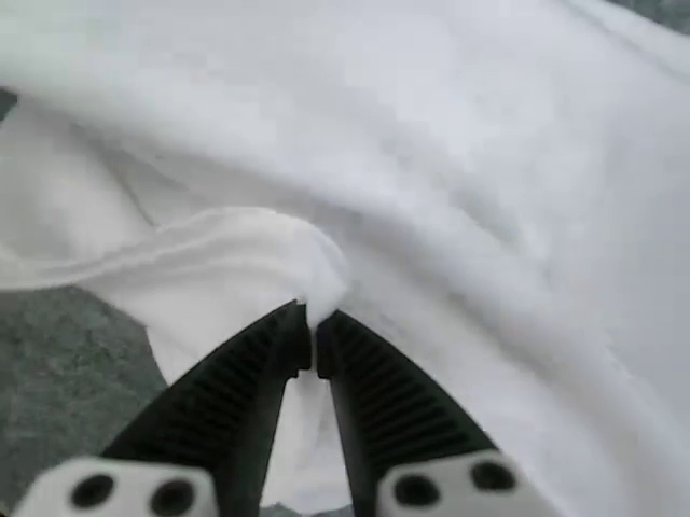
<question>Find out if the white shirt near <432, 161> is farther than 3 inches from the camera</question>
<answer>Yes</answer>
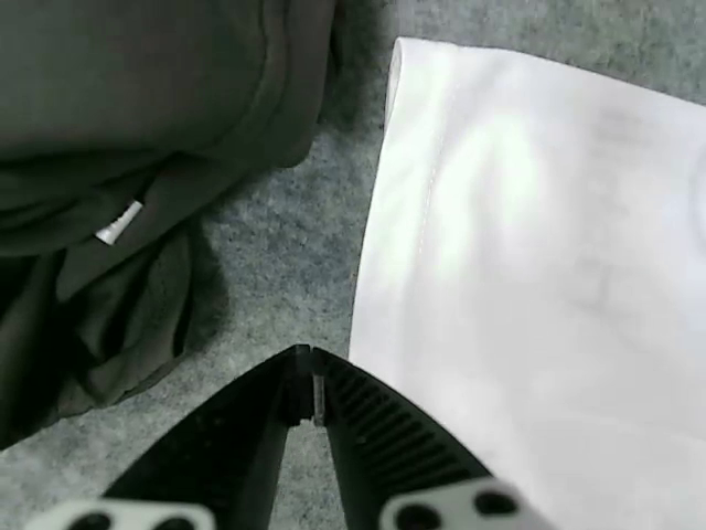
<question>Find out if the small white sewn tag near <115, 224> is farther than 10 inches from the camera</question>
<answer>No</answer>
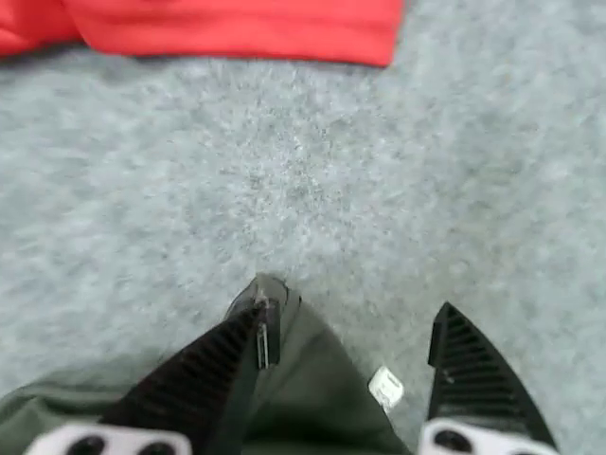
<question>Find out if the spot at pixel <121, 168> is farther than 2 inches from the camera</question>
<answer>Yes</answer>
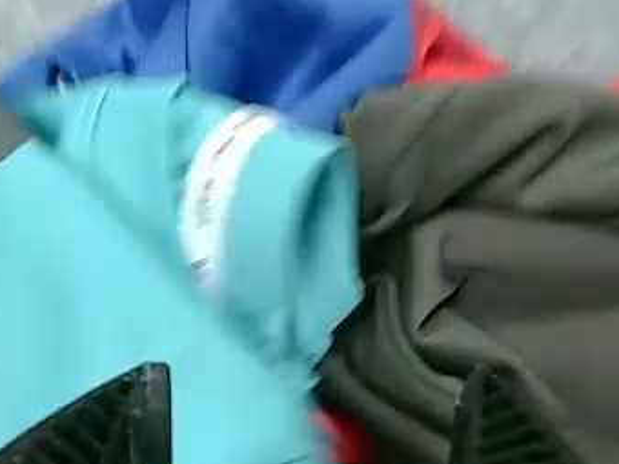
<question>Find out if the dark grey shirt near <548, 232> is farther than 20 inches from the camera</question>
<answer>No</answer>
